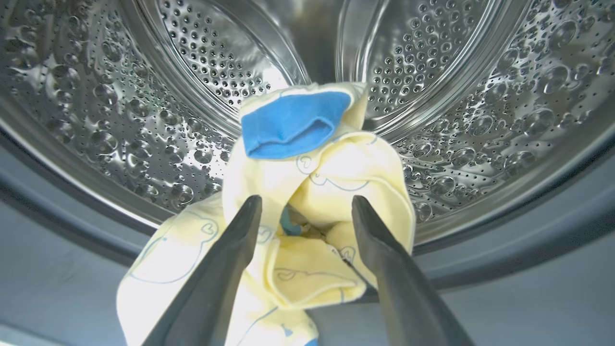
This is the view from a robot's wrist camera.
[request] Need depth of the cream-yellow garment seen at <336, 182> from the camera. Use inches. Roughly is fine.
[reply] 5 inches
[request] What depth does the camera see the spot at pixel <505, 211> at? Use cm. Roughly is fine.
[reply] 11 centimeters
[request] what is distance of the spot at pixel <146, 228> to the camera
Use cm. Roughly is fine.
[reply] 17 centimeters
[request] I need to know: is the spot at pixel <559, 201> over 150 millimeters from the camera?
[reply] No
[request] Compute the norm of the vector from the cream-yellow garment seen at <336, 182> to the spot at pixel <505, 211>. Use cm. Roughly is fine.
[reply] 8 centimeters
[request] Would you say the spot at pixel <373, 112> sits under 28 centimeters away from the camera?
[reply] No
